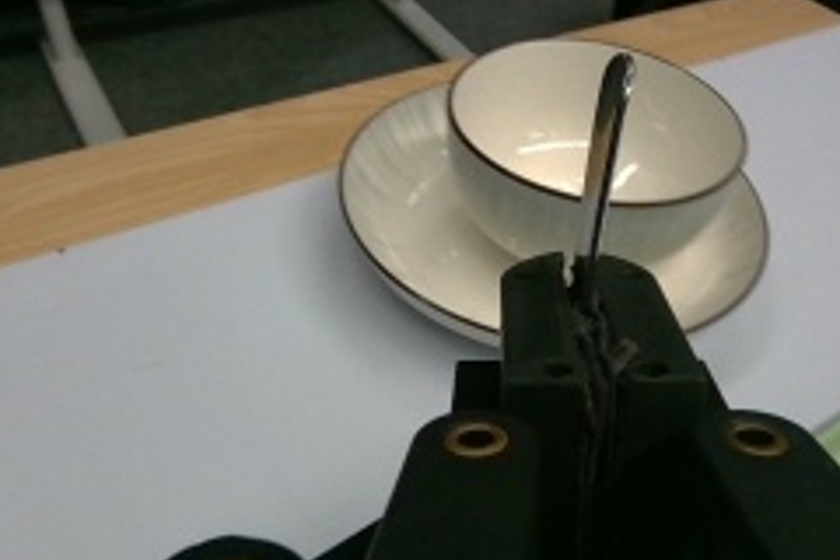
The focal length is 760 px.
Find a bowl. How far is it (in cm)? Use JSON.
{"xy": [523, 92], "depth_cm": 32.4}
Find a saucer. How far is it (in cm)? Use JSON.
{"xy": [432, 250], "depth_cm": 32.1}
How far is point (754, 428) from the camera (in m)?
0.077
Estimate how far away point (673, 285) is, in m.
0.312
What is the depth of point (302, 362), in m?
0.282
